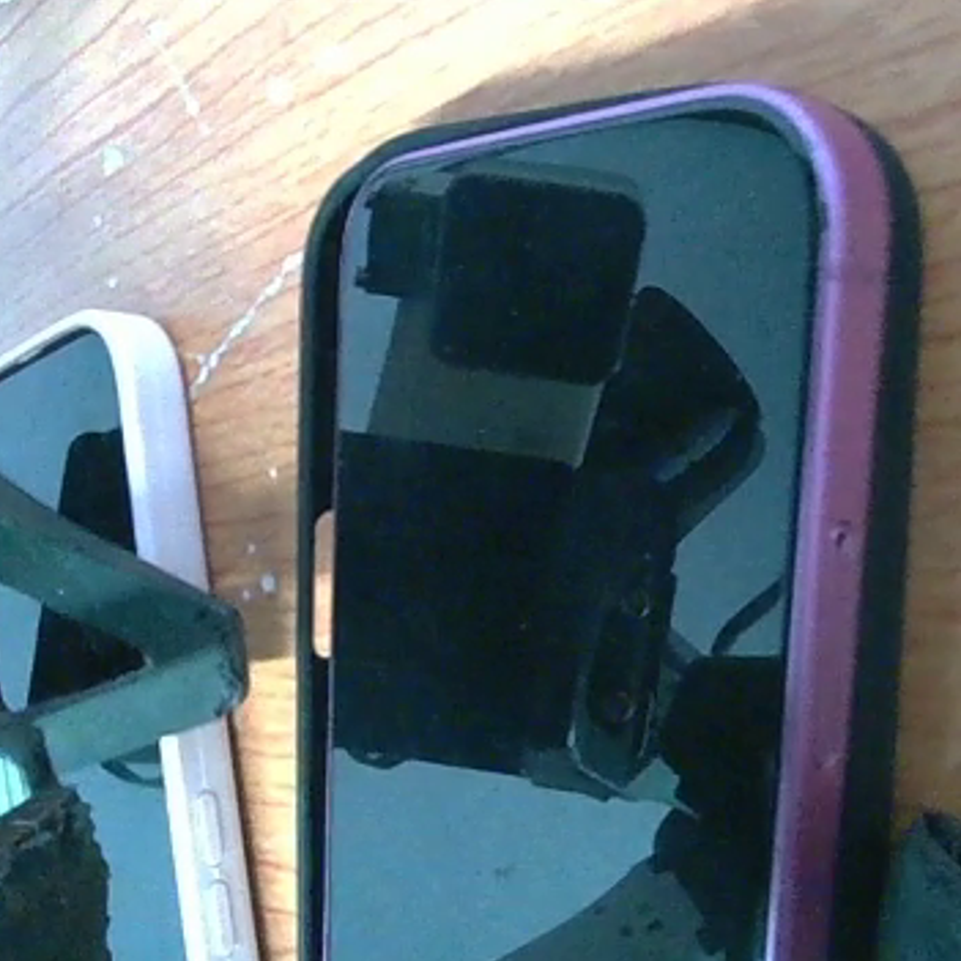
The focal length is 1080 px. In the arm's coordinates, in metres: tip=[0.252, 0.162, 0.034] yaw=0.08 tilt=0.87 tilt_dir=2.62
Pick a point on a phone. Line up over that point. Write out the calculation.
Phone: at (609, 335)
Spot straight below the gripper: (602, 805)
Gap right in the picture ≈ 0.002 m
Gap up in the picture ≈ 0.046 m
Picture right, in the arm's axes = (cos(yaw), sin(yaw)) = (cos(0.08), sin(0.08)) = (0.997, 0.080)
Picture up, in the arm's axes = (-sin(yaw), cos(yaw)) = (-0.080, 0.997)
Move = gap right × picture right + gap up × picture up = 0.002 × (0.997, 0.080) + 0.046 × (-0.080, 0.997) = (-0.002, 0.046) m
Target = tip + move = (0.252, 0.162) + (-0.002, 0.046) = (0.250, 0.208) m
Length of the move = √((-0.002)² + 0.046²) = 0.046 m
Lined up already (within 0.02 m)? 0.046 ≥ 0.02, so no
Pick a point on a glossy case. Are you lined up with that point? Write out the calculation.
Glossy case: at (847, 622)
Spot straight below the gripper: (602, 805)
Gap right in the picture ≈ 0.025 m
Gap up in the picture ≈ 0.021 m
Picture right, in the arm's axes = (cos(yaw), sin(yaw)) = (cos(0.08), sin(0.08)) = (0.997, 0.080)
Picture up, in the arm's axes = (-sin(yaw), cos(yaw)) = (-0.080, 0.997)
Move = gap right × picture right + gap up × picture up = 0.025 × (0.997, 0.080) + 0.021 × (-0.080, 0.997) = (0.023, 0.023) m
Target = tip + move = (0.252, 0.162) + (0.023, 0.023) = (0.275, 0.185) m
Length of the move = √(0.023² + 0.023²) = 0.033 m
Lined up (within 0.02 m)? 0.033 ≥ 0.02, so no
